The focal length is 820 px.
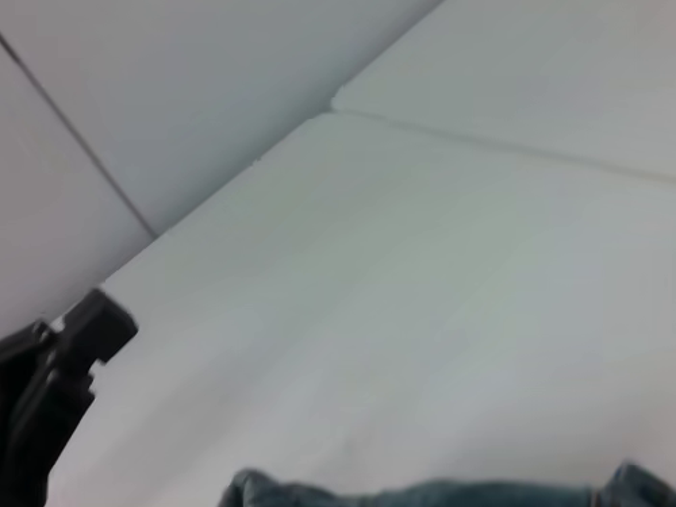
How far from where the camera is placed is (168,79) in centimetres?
71.6

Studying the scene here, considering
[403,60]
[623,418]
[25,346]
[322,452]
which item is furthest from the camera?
[403,60]

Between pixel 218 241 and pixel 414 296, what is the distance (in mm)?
234

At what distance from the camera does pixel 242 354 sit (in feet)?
1.77

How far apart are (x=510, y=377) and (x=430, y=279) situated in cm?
10.6

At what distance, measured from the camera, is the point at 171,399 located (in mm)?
541

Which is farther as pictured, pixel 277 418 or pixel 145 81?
pixel 145 81

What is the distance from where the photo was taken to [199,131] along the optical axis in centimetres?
74.6

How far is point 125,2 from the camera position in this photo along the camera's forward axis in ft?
2.22

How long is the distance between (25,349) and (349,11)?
565mm

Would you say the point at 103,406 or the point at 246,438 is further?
the point at 103,406

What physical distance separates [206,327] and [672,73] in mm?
361

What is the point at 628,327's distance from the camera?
1.305ft

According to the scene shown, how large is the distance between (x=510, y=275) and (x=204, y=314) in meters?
0.24

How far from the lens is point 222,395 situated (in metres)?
0.52

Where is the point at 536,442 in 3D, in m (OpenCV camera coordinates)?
(0.090, 0.086, 0.375)

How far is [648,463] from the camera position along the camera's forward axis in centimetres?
34.0

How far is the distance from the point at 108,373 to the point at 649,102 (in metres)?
0.42

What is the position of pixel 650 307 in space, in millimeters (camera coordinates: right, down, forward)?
(153, 26, 401)

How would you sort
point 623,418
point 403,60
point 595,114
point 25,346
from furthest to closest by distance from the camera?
point 403,60
point 595,114
point 623,418
point 25,346

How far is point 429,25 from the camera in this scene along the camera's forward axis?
80.3cm

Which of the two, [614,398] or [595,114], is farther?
[595,114]

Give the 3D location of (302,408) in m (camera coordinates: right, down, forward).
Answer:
(-0.020, 0.089, 0.470)
